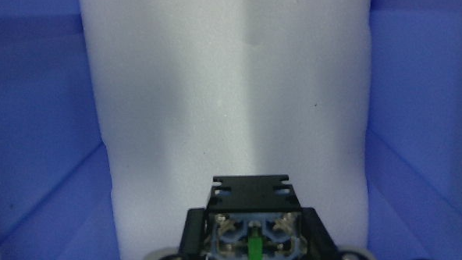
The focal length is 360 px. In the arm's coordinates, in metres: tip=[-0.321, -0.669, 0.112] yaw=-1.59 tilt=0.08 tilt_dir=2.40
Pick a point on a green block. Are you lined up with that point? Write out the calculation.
Green block: at (253, 243)
Where the gripper would land: (250, 229)
Offset right in the image: about 0.001 m
Offset up in the image: about 0.007 m, after correcting for the viewing angle (in raw pixels, the point is below the landing spot)
Image right, in the arm's axes = (cos(yaw), sin(yaw)) = (cos(-1.59), sin(-1.59)) = (-0.019, -1.000)
Image up, in the arm's axes = (-sin(yaw), cos(yaw)) = (1.000, -0.019)
Move = offset right * image right + offset up * image up = 0.001 * (-0.019, -1.000) + 0.007 * (1.000, -0.019) = (0.007, -0.001) m
Target = tip + move = (-0.321, -0.669) + (0.007, -0.001) = (-0.314, -0.670) m
Length of the move = sqrt(0.007^2 + (-0.001)^2) = 0.007 m
Lined up (within 0.02 m)? 0.007 < 0.02, so yes
